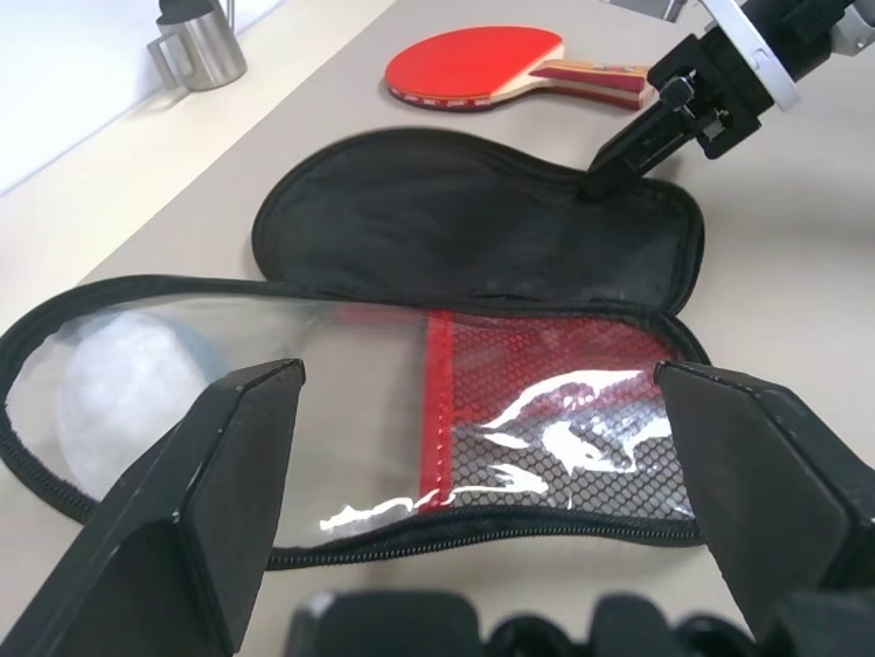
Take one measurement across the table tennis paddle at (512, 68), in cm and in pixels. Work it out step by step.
True size ≈ 22.2 cm
Endpoints: (386, 69), (641, 67)
Size in pixels = sqrt((641 - 386)^2 + (69 - 67)^2) = 255 px
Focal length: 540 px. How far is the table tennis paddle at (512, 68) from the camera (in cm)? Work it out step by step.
Depth = focal length * true size / size in pixels = 540 * 22.2 / 255 = 47.0 cm
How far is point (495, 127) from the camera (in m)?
0.409
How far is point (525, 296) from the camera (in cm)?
27.5
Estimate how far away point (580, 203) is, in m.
0.326
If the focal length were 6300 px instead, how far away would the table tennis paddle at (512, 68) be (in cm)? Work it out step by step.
Depth = focal length * true size / size in pixels = 6300 * 22.2 / 255 = 548.5 cm
